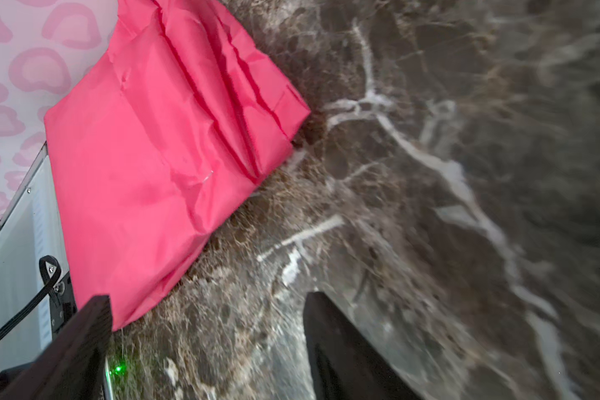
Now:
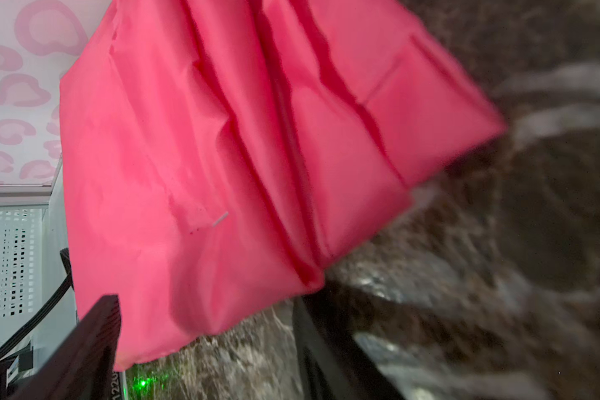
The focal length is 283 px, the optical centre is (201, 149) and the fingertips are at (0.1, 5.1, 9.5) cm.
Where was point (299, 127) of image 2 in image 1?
[247, 123]
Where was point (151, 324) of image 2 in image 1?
[161, 249]
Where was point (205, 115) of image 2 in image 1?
[200, 121]
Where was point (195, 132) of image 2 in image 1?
[193, 130]
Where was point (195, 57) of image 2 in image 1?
[192, 93]
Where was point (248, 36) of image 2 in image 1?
[221, 84]
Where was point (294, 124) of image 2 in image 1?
[245, 122]
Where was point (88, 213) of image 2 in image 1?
[83, 205]
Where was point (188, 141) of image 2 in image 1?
[187, 136]
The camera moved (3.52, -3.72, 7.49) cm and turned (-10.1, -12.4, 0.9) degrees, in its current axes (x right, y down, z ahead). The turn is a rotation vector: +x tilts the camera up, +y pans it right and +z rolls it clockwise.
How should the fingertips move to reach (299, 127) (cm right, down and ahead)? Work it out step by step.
Same point in image 1: (247, 123)
Lens distortion: small
With the camera's turn undone = (247, 123) rotated by (10.1, 12.4, -0.9) degrees = (315, 66)
Parallax in y = 66 - 127 = -61 px
Pixels from centre = 66 - 149 = -83 px
Depth = (focal length * move down - pixels from centre * move ahead) / parallax = (283 * (-3.72) - (-83) * 7.49) / (-61) = (-1052.76 - (-621.67)) / (-61) = -431.09 / (-61) = 7.1 cm
Right of the camera = (x - centre x) * depth / focal length = (299 - 201) * 7.1 / 283 = 2.5 cm
Down from the camera = (y - centre y) * depth / focal length = (127 - 149) * 7.1 / 283 = -0.6 cm
Offset = (right, down, depth) - fingertips = (2.5, -0.6, 7.1) - (0.1, 5.1, 9.5) = (2.4, -5.7, -2.4) cm
Between the fingers? no
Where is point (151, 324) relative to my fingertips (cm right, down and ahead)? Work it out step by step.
Same point in image 1: (161, 249)
Lens distortion: small
With the camera's turn undone = (161, 249) rotated by (10.1, 12.4, -0.9) degrees = (224, 195)
Parallax in y = 195 - 324 = -129 px
Pixels from centre = 195 - 149 = 46 px
Depth = (focal length * move down - pixels from centre * move ahead) / parallax = (283 * (-3.72) - 46 * 7.49) / (-129) = (-1052.76 - 344.54) / (-129) = -1397.3 / (-129) = 10.8 cm
Right of the camera: about -1.9 cm
Down from the camera: about 6.2 cm
Offset = (right, down, depth) - fingertips = (-1.9, 6.2, 10.8) - (0.1, 5.1, 9.5) = (-2.0, 1.1, 1.3) cm
Between the fingers? maybe
